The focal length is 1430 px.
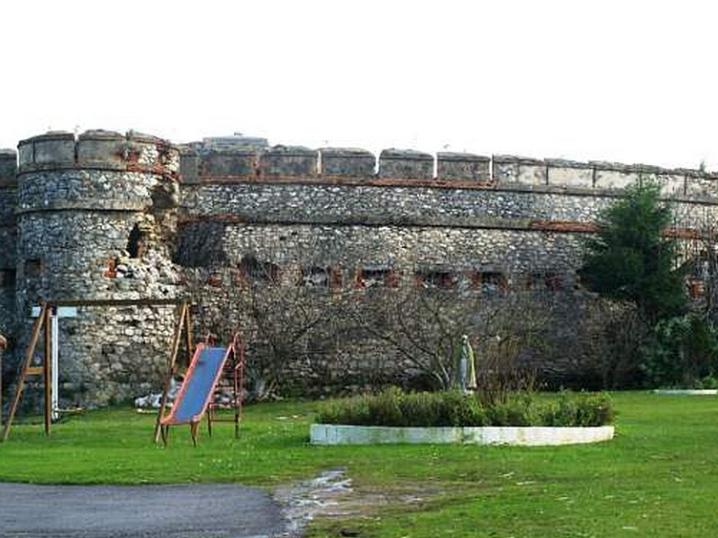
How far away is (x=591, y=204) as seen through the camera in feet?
112

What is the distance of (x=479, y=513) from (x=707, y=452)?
19.5 ft

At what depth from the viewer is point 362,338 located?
3189 centimetres

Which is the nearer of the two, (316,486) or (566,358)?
(316,486)

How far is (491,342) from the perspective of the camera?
3107cm

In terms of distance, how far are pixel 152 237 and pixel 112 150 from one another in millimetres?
2083

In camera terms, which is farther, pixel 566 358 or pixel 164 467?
pixel 566 358

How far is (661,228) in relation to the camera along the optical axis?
3301cm

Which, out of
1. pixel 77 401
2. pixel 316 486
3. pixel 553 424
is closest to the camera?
pixel 316 486

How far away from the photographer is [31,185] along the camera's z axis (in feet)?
98.8

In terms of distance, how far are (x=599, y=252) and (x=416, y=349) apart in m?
4.99

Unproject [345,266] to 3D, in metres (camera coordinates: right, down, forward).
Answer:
(-0.31, -0.05, 32.13)

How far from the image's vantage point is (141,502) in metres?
13.4

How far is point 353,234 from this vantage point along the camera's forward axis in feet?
105

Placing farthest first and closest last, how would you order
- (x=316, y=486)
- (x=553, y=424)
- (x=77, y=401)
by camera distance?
(x=77, y=401), (x=553, y=424), (x=316, y=486)

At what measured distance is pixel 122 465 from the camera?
54.9 ft

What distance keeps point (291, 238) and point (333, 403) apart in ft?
34.6

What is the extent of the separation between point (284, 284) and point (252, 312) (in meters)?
0.93

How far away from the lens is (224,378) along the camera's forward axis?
101 feet

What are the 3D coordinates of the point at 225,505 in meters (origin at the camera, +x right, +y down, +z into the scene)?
(-1.22, 2.16, 13.04)

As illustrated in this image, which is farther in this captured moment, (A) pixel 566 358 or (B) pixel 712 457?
(A) pixel 566 358

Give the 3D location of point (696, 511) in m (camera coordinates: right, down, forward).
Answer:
(2.76, 1.98, 11.64)

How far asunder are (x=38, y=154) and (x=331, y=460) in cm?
1522
